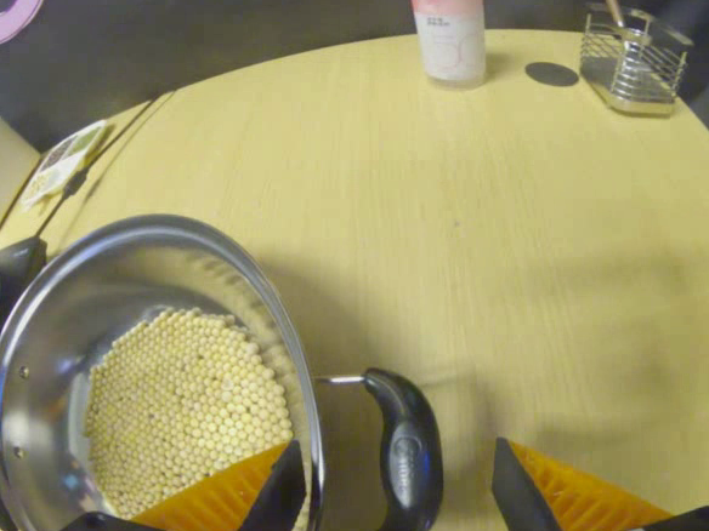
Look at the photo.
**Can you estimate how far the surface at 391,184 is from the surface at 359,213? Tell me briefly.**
36 millimetres or so.

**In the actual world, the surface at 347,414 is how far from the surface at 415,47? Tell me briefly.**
459 millimetres

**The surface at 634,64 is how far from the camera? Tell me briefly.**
I'd estimate 225 millimetres.

